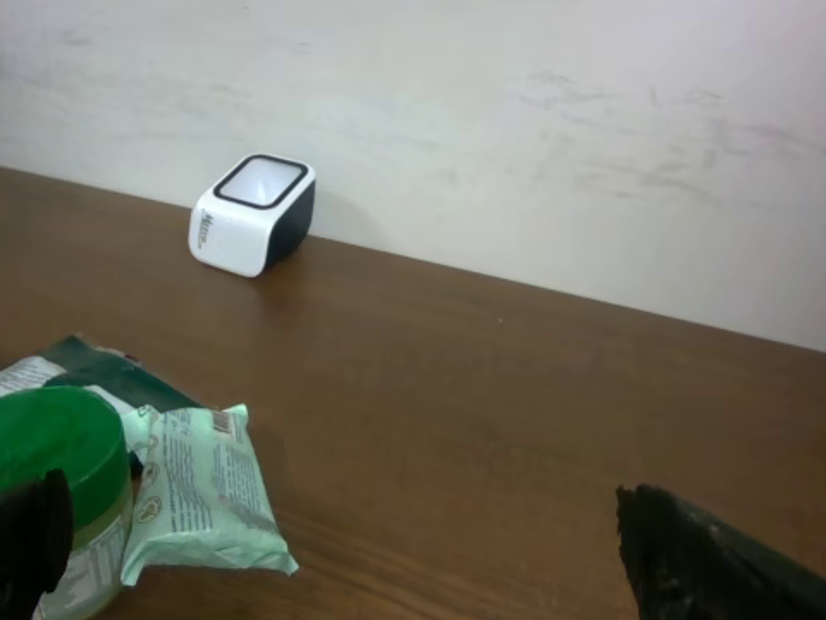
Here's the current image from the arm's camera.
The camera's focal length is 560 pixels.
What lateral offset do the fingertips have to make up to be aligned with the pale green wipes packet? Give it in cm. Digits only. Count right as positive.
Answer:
-5.9
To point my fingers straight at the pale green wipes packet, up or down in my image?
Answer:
down
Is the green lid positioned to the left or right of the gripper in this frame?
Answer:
left
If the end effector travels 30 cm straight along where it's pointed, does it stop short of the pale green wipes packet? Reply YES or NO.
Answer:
NO
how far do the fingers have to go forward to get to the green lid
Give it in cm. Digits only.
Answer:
11.2
